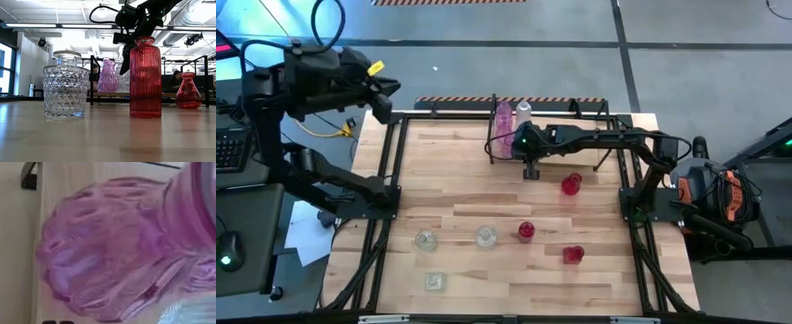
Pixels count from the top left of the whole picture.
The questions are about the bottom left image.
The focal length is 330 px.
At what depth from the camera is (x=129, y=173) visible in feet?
0.690

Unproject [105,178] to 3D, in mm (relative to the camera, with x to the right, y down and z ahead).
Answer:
(-3, -37, 203)

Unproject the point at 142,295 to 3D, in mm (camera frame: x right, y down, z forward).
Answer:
(12, 19, 127)

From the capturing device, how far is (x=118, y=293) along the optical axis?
12.8 cm

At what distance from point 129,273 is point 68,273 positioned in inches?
1.01

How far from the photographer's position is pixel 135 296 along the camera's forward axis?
12.7 cm

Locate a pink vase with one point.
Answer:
(125,260)

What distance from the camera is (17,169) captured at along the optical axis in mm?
226

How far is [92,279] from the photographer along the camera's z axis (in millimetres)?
131

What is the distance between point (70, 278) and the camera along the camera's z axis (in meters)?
0.135

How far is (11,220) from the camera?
215 millimetres

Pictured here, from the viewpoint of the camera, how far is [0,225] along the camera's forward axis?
21.1cm
